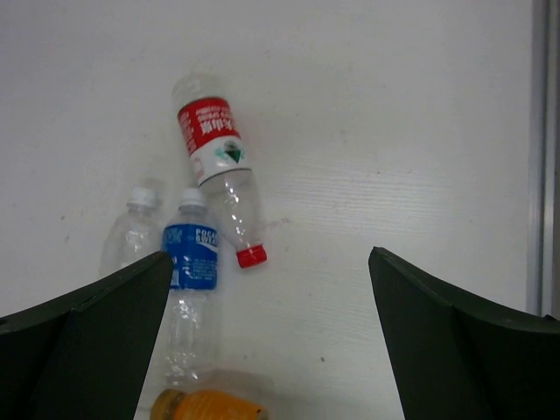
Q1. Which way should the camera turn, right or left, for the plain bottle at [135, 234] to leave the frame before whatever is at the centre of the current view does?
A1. Right.

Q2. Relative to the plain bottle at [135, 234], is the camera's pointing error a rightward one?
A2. Yes.

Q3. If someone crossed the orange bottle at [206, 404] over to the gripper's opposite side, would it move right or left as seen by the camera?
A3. Right.

